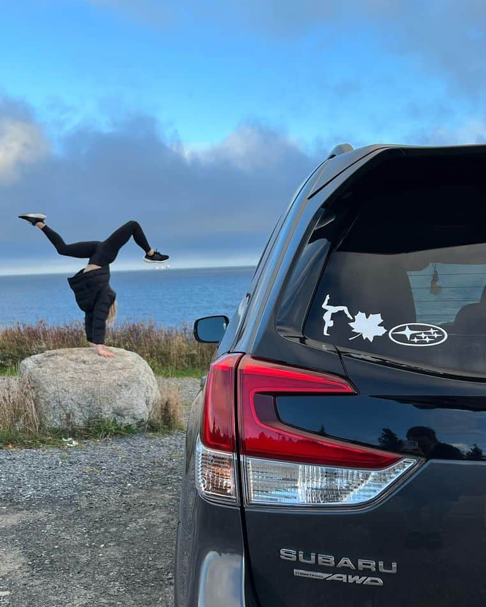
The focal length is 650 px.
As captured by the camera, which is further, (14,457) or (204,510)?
(14,457)

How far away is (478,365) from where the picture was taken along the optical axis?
141 centimetres

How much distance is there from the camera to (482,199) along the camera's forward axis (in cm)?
169

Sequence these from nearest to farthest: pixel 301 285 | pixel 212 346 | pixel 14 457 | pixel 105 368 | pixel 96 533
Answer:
pixel 301 285 → pixel 96 533 → pixel 14 457 → pixel 105 368 → pixel 212 346

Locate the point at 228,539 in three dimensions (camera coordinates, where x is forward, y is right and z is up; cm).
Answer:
(143, -3, -51)

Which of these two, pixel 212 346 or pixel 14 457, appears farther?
pixel 212 346

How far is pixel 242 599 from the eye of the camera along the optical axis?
4.61 feet

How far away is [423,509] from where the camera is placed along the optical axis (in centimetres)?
134

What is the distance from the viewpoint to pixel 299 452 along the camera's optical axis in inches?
55.0

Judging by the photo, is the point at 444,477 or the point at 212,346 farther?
the point at 212,346

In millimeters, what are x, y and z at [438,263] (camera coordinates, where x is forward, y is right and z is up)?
(1675, 499, 104)

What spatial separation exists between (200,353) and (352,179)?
1355 centimetres

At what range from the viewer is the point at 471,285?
1635mm

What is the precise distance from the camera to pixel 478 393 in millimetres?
1352

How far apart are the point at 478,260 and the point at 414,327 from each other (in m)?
0.29

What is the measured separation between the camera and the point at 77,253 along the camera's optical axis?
9.23m

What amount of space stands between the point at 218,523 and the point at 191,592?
0.58ft

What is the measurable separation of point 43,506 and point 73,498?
0.82 feet

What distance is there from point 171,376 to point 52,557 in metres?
9.44

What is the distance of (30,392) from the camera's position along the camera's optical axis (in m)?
6.96

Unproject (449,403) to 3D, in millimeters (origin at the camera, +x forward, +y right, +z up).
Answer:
(1348, 418, -203)

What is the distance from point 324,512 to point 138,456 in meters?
4.96

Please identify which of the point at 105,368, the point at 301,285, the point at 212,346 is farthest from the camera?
the point at 212,346
